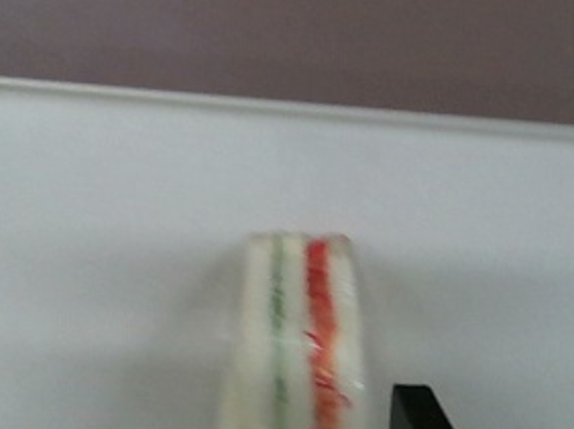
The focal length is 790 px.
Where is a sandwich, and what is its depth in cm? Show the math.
Pixel: (292, 401)
Edges: (220, 401), (367, 401)
Span in pixels = 367 - 220 = 147 px
Actual span ≈ 6.7 cm
Depth = focal length · actual span / span in pixels = 790 · 6.7 / 147 = 36.0 cm
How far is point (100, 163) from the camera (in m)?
0.38
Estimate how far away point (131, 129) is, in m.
0.38
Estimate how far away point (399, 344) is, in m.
0.39
